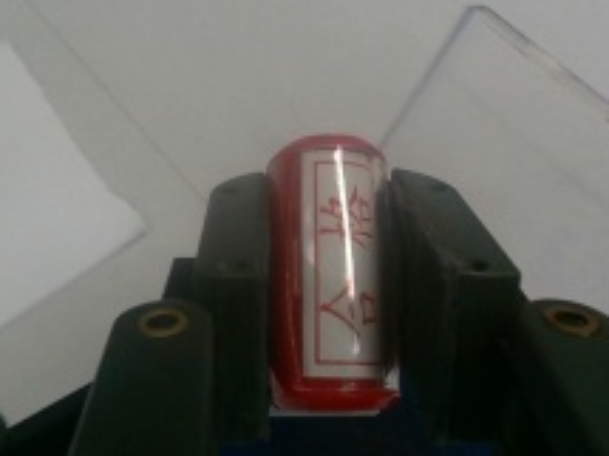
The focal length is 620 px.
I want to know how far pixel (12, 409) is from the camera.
0.183 m

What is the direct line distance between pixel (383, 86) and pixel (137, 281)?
0.126 m

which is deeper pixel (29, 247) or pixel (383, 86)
pixel (383, 86)

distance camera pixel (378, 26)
0.268 m

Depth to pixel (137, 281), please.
0.204 m

